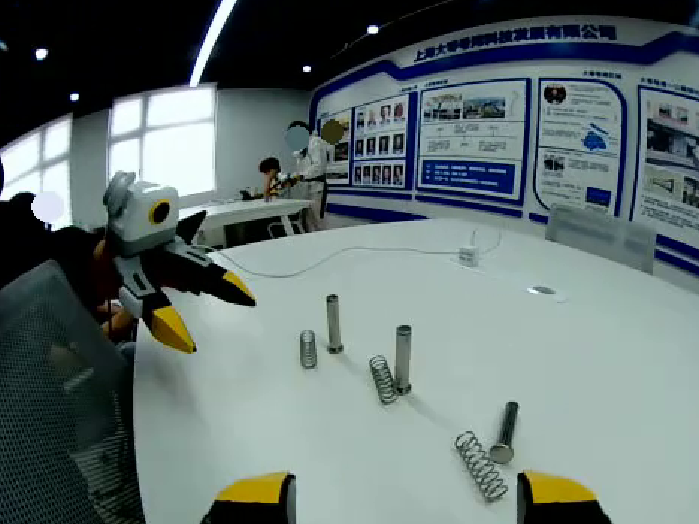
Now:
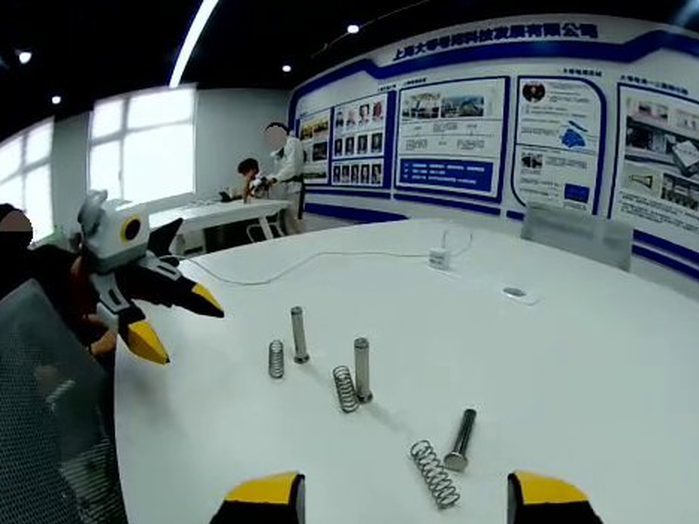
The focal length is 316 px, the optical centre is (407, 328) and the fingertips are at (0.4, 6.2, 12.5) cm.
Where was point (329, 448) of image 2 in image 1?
[364, 440]
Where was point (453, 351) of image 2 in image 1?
[488, 345]
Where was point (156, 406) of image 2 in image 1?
[178, 397]
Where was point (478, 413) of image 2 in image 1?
[519, 405]
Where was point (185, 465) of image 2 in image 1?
[209, 456]
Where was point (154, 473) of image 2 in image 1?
[174, 465]
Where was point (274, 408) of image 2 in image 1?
[305, 399]
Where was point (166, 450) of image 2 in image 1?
[188, 440]
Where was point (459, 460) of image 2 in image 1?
[505, 452]
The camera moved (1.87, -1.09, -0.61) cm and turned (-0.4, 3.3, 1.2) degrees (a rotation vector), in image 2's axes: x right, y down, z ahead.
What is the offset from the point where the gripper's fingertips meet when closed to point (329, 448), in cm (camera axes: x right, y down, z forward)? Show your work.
In image 1: (364, 440)
Lens distortion: too large to triangulate
Depth ≈ 21.8 cm
Right of the camera ≈ -5.8 cm
Down from the camera ≈ 9.0 cm
From the fingertips = (right, down, depth) - fingertips = (-5.8, 9.0, 21.8) - (0.4, 6.2, 12.5) = (-6.2, 2.8, 9.3) cm
Between the fingers? no
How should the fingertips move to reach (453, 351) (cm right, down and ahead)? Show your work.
In image 1: (488, 345)
Lens distortion: too large to triangulate
Depth ≈ 35.2 cm
Right of the camera = (x - centre x) * depth / focal length = (453 - 407) * 35.2 / 316 = 5.1 cm
Down from the camera = (y - centre y) * depth / focal length = (351 - 328) * 35.2 / 316 = 2.6 cm
From the fingertips = (right, down, depth) - fingertips = (5.1, 2.6, 35.2) - (0.4, 6.2, 12.5) = (4.7, -3.6, 22.7) cm
Between the fingers? no
